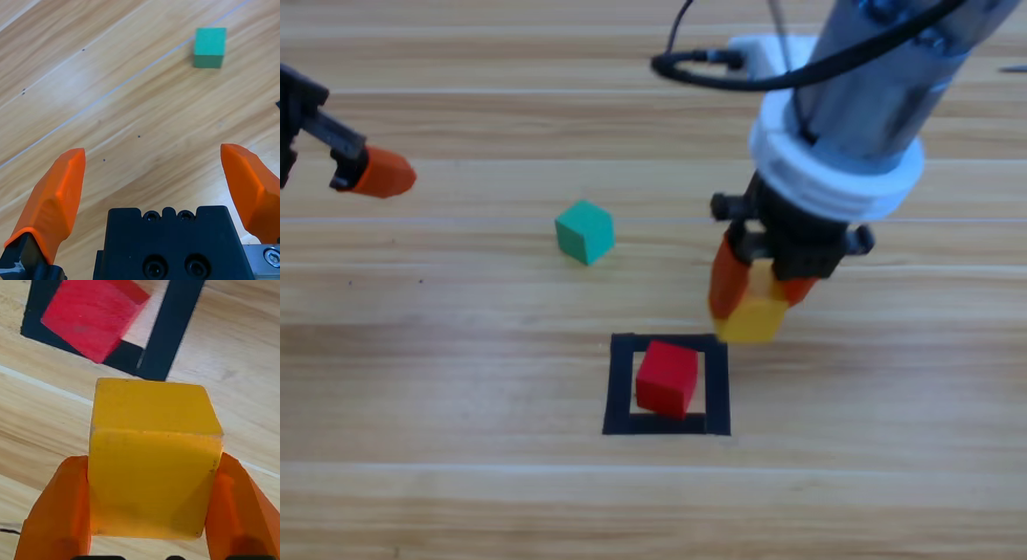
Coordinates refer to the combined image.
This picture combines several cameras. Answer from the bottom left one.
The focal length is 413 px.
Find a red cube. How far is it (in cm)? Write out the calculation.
Location: (99, 306)
Edges: (60, 284), (126, 328)
Size in pixels = √((126 - 60)² + (328 - 284)²) = 79 px
True size ≈ 4.1 cm
Depth = focal length × true size / size in pixels = 413 × 4.1 / 79 = 21.4 cm
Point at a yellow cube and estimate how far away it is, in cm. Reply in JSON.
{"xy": [150, 458], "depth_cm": 12.2}
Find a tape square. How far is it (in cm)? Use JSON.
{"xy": [188, 286], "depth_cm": 23.7}
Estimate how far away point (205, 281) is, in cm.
23.4
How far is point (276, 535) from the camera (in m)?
0.10
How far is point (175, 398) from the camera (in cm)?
13.5
